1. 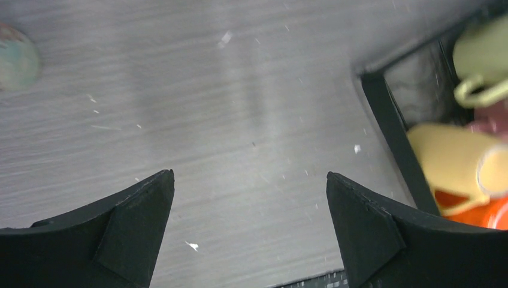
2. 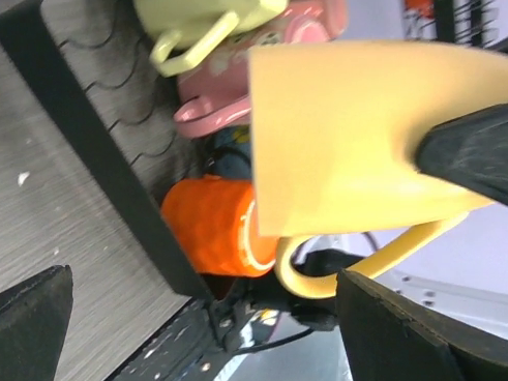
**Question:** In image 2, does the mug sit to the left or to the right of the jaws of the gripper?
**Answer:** Right

